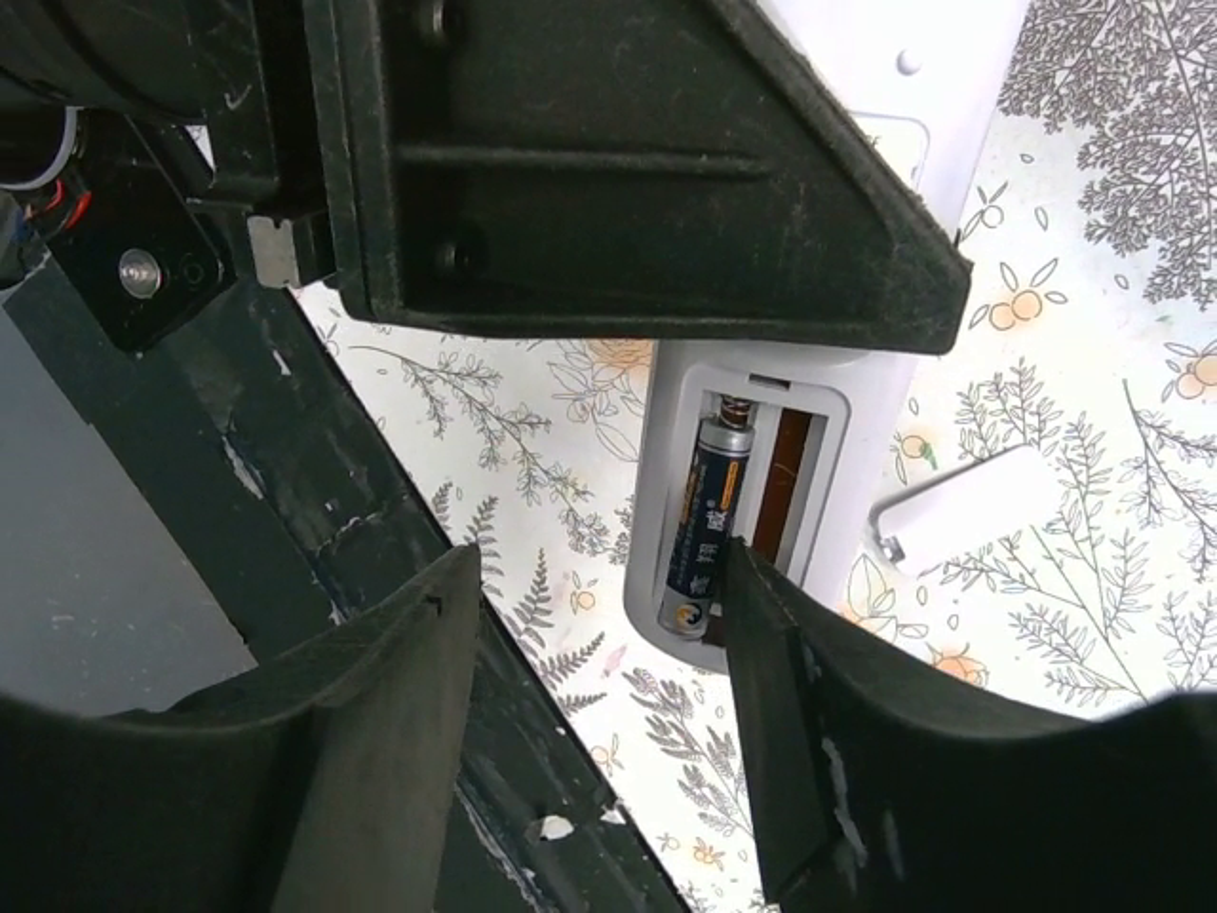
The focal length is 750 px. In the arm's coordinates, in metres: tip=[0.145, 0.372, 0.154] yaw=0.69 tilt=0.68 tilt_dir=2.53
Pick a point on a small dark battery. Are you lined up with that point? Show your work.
Small dark battery: at (725, 436)
Where the gripper would land if lowered straight down: (686, 435)
Gap right in the image ≈ 0.024 m
Gap up in the image ≈ 0.028 m
Image right, in the arm's axes = (cos(yaw), sin(yaw)) = (cos(0.69), sin(0.69)) = (0.771, 0.637)
Image up, in the arm's axes = (-sin(yaw), cos(yaw)) = (-0.637, 0.771)
Move = gap right · image right + gap up · image up = 0.024 · (0.771, 0.637) + 0.028 · (-0.637, 0.771) = (0.001, 0.037) m
New position = tip + move = (0.145, 0.372) + (0.001, 0.037) = (0.146, 0.409) m
Distance to move = √(0.001² + 0.037²) = 0.037 m
Lined up (within 0.02 m)? 0.037 ≥ 0.02, so no
